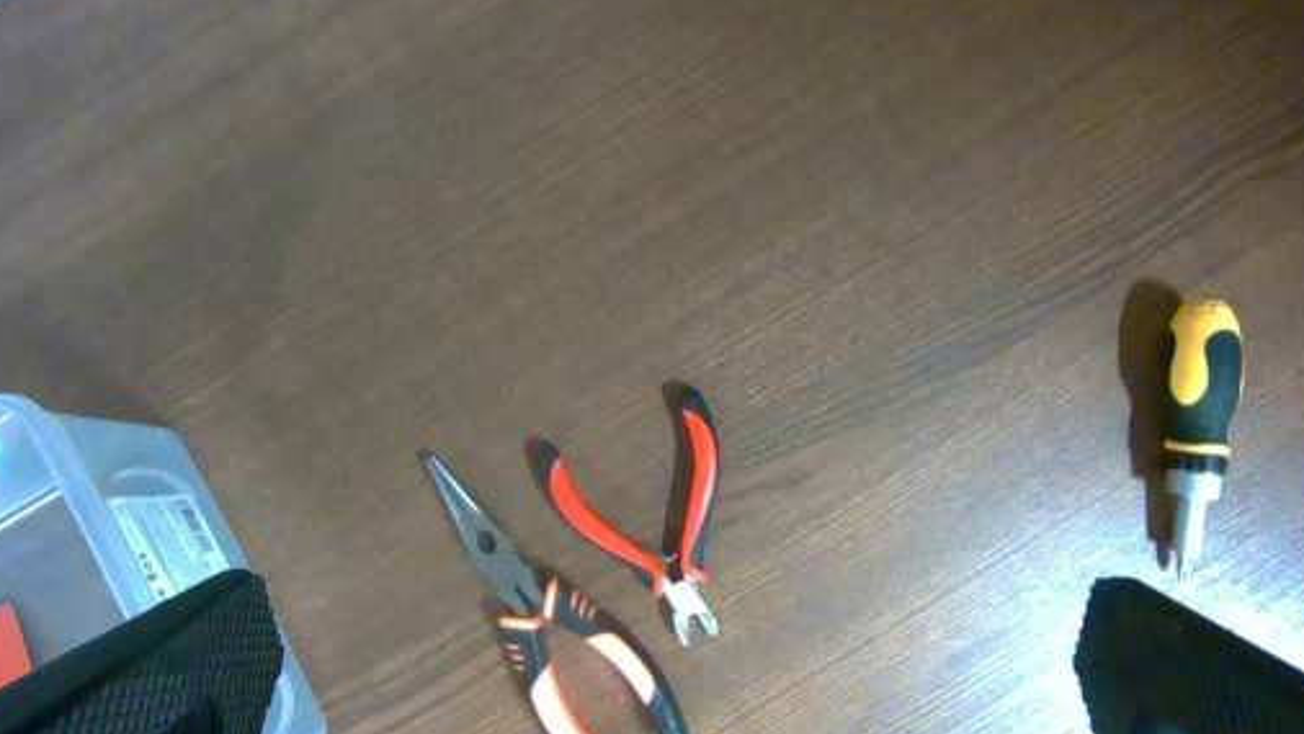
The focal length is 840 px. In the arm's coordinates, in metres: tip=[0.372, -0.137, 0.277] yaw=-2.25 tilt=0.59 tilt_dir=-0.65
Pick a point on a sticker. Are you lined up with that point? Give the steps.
Sticker: pixel (163, 531)
Where the gripper would land: (694, 493)
Offset right in the picture ≈ -0.204 m
Offset up in the picture ≈ -0.013 m
Picture right, in the arm's axes = (cos(yaw), sin(yaw)) = (cos(-2.25), sin(-2.25)) = (-0.628, -0.778)
Picture up, in the arm's axes = (-sin(yaw), cos(yaw)) = (0.778, -0.628)
Move = offset right × picture right + offset up × picture up = -0.204 × (-0.628, -0.778) + (-0.013) × (0.778, -0.628) = (0.118, 0.167) m
Target = tip + move = (0.372, -0.137) + (0.118, 0.167) = (0.490, 0.030) m
Distance to move = √(0.118² + 0.167²) = 0.204 m
Lined up (within 0.02 m)? 0.204 ≥ 0.02, so no
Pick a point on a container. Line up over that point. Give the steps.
Container: pixel (39, 511)
Where the gripper would land: (694, 493)
Offset right in the picture ≈ -0.302 m
Offset up in the picture ≈ -0.011 m
Picture right, in the arm's axes = (cos(yaw), sin(yaw)) = (cos(-2.25), sin(-2.25)) = (-0.628, -0.778)
Picture up, in the arm's axes = (-sin(yaw), cos(yaw)) = (0.778, -0.628)
Move = offset right × picture right + offset up × picture up = -0.302 × (-0.628, -0.778) + (-0.011) × (0.778, -0.628) = (0.181, 0.242) m
Target = tip + move = (0.372, -0.137) + (0.181, 0.242) = (0.553, 0.105) m
Distance to move = √(0.181² + 0.242²) = 0.302 m
Lined up to begin with (within 0.02 m)? 0.302 ≥ 0.02, so no
